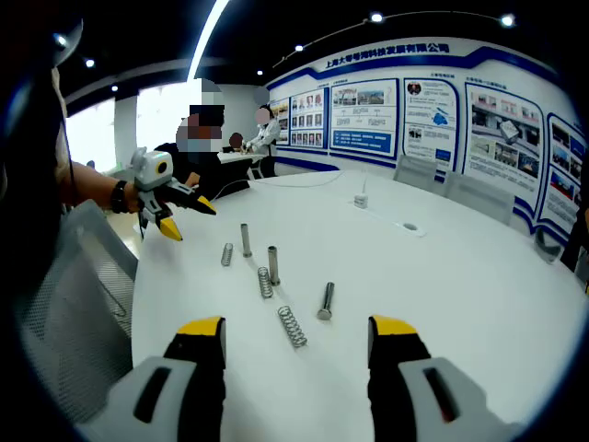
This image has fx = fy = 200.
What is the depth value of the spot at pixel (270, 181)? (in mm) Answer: 840 millimetres.
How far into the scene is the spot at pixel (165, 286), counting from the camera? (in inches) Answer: 9.3 inches.
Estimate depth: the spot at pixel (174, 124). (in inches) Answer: 124.4 inches.
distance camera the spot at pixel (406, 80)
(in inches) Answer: 58.1 inches.
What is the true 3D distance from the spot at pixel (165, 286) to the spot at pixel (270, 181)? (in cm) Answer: 67.7 centimetres.
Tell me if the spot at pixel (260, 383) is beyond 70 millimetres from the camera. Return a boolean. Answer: True
